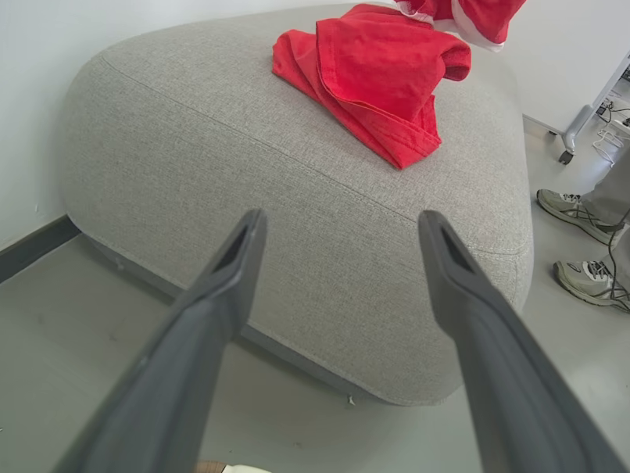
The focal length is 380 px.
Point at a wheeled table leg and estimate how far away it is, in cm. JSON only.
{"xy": [582, 122], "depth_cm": 201.1}
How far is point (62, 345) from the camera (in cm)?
47.2
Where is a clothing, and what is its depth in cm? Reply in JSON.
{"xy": [373, 73], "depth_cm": 39.0}
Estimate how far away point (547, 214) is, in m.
1.24
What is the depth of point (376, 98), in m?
0.40
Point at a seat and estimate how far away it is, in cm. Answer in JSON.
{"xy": [309, 168], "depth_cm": 36.7}
